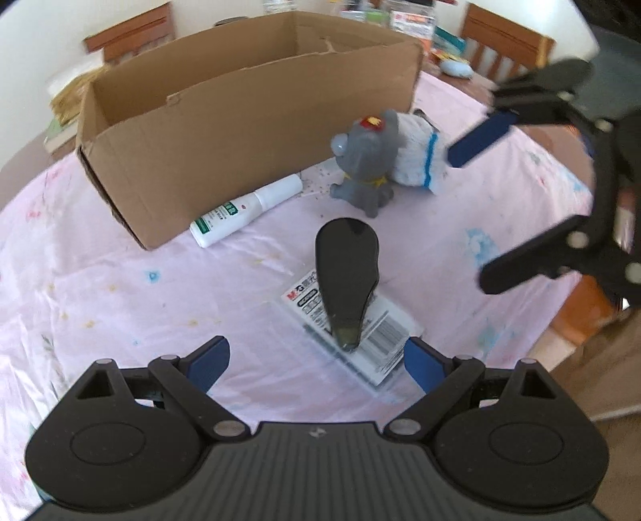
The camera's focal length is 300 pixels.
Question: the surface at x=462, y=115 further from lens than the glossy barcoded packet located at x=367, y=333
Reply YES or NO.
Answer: YES

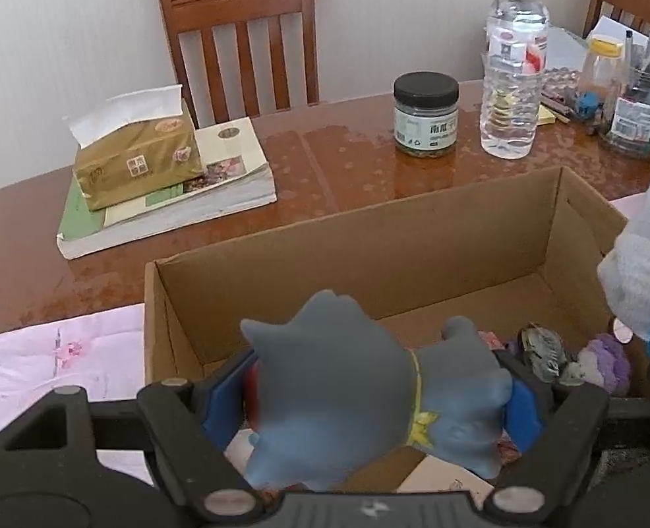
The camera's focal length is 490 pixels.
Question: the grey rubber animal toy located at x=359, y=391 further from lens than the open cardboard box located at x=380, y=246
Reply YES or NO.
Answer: NO

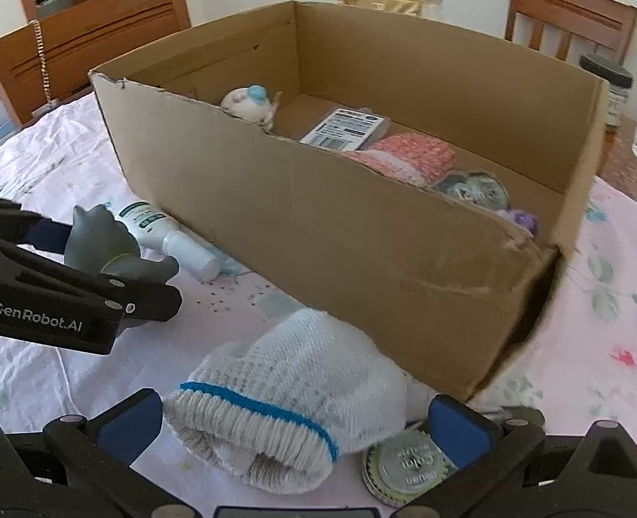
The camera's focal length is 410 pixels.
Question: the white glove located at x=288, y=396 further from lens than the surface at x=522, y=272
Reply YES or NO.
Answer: YES

